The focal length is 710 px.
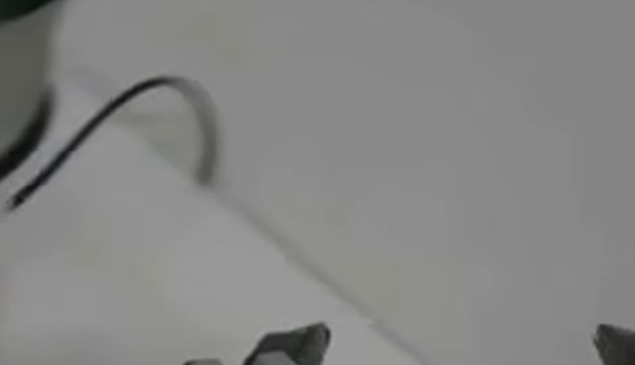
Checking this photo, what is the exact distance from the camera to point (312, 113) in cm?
55.0

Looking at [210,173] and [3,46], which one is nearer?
[3,46]

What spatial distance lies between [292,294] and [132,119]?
0.187m

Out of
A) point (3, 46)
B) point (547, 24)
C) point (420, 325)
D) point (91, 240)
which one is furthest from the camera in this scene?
point (420, 325)

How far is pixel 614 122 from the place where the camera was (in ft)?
1.299

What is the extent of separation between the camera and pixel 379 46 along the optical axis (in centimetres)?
50.2

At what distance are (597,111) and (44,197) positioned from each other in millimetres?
344

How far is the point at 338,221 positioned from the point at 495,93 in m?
0.165

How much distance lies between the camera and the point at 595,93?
402mm

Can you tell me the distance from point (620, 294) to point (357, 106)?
22.9 cm

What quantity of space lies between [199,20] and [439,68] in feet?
0.721

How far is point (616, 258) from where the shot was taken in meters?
0.408

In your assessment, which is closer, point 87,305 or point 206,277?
point 87,305

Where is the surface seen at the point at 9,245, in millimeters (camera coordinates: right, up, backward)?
(-172, -36, -436)

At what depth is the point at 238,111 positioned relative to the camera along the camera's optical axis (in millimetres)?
595

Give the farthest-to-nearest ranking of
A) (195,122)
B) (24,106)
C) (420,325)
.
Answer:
1. (195,122)
2. (420,325)
3. (24,106)

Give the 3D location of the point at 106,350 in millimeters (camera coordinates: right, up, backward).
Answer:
(-112, -91, -407)

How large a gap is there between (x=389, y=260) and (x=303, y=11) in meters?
0.196

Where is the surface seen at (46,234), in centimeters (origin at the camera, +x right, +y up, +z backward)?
(-15.8, -3.1, -45.0)

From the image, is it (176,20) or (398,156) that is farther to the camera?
(176,20)

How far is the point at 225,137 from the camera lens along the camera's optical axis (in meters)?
0.596

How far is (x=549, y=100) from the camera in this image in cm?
42.5

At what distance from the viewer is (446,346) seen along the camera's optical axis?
1.640 feet
